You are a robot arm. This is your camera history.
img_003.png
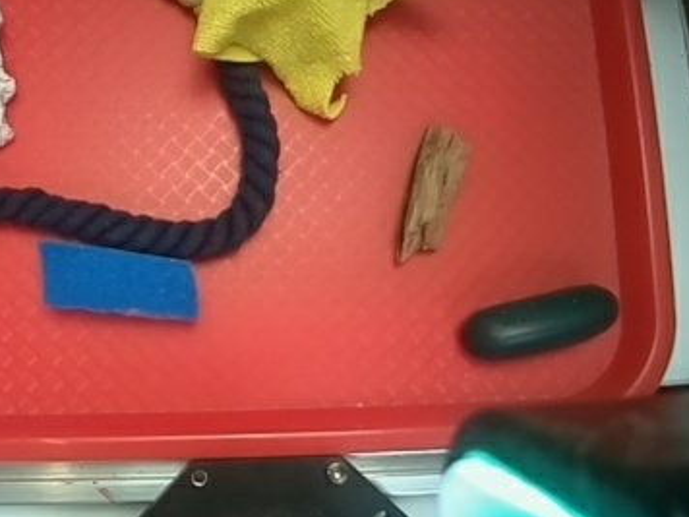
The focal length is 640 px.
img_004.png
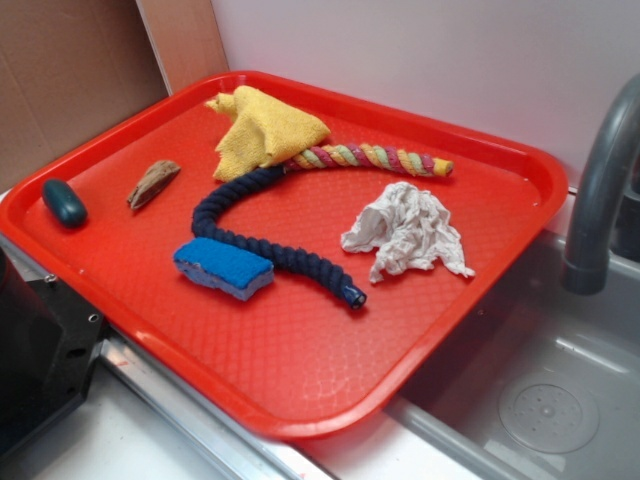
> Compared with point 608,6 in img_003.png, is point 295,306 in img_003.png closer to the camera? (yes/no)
Yes
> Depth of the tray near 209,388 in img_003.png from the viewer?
28.9 centimetres
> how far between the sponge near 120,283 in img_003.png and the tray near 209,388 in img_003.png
6.4 centimetres
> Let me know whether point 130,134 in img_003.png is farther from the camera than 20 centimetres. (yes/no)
Yes
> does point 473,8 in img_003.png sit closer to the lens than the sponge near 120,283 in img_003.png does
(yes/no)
No
